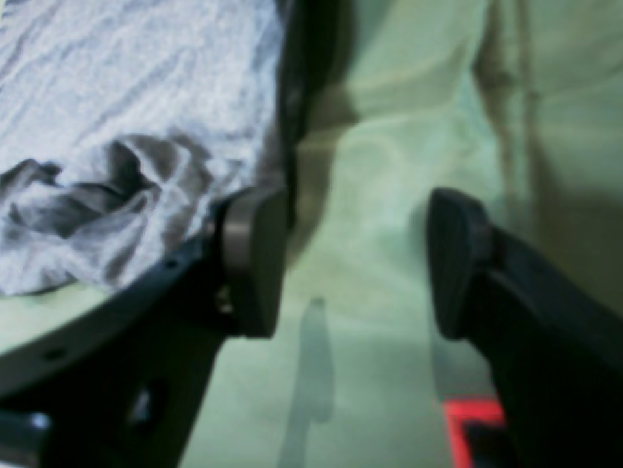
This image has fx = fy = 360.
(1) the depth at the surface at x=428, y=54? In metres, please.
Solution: 0.164 metres.
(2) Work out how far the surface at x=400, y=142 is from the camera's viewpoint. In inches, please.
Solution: 6.5 inches.
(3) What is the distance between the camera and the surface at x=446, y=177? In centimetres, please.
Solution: 15.2 centimetres.
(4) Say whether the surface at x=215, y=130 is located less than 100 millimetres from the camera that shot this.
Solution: No.
